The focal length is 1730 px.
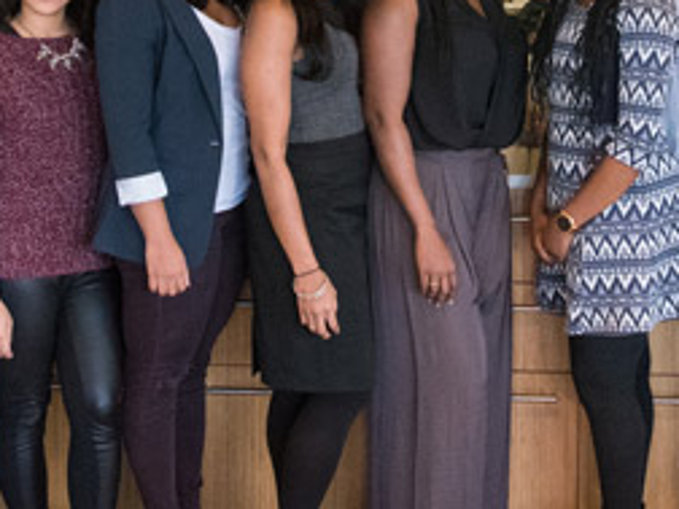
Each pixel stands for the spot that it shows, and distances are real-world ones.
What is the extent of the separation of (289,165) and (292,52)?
23cm

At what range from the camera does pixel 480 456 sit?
3.61 metres

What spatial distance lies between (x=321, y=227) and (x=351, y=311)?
18cm

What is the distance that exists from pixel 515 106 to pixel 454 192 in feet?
0.71

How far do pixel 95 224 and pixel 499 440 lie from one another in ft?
3.14

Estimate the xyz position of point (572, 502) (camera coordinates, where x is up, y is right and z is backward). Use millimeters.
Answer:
(-579, 547, -4047)

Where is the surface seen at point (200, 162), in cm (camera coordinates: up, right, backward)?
(18, -27, -338)

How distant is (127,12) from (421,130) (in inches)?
24.3

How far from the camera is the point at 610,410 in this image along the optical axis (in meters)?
3.57

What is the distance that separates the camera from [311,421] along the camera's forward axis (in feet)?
11.7

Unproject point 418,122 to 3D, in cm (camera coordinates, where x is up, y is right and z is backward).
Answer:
(26, 16, -341)

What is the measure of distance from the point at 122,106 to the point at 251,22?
294 millimetres

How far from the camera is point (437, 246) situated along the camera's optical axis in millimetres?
3414

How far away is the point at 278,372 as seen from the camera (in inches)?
137

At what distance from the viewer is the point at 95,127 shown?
3517mm

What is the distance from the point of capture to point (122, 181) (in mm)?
3333

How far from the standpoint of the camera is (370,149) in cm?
347

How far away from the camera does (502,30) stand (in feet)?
11.2
